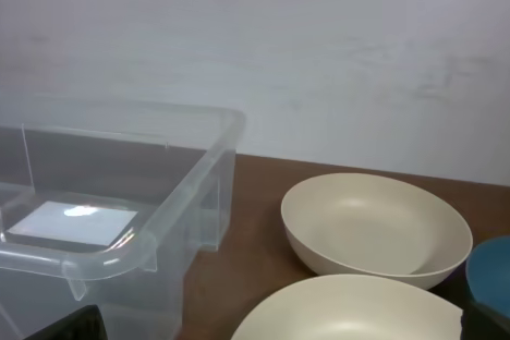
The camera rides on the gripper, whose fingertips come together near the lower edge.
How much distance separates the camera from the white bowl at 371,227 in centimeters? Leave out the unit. 44.7
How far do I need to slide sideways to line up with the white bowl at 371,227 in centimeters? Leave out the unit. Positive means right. +11.9
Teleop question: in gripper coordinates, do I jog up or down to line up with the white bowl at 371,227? down
